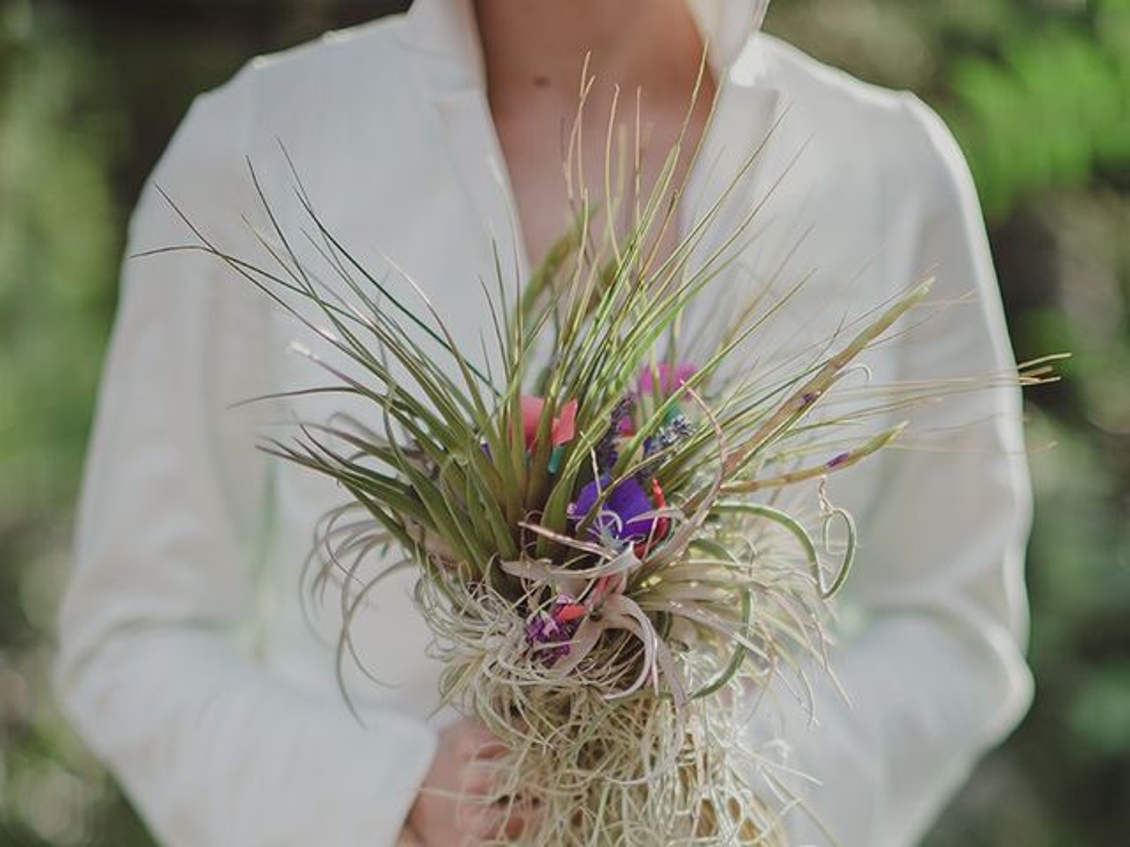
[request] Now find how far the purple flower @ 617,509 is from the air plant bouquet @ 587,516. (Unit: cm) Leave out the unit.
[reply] 1.8
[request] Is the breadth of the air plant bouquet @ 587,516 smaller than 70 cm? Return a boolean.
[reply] true
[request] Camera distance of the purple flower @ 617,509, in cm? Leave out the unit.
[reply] 119.0
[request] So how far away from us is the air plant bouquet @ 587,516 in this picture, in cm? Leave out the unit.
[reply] 117.8
